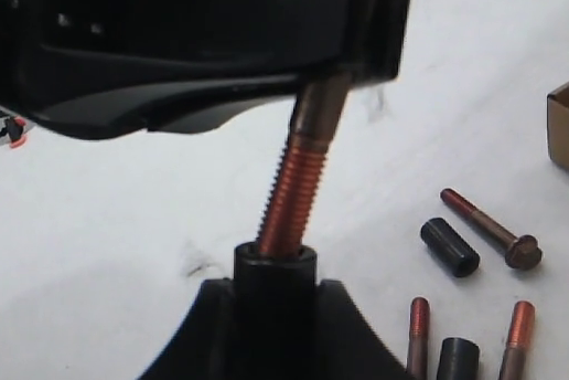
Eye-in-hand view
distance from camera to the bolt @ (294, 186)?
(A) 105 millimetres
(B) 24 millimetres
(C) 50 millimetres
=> A
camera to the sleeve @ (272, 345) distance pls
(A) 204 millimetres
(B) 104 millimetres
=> B
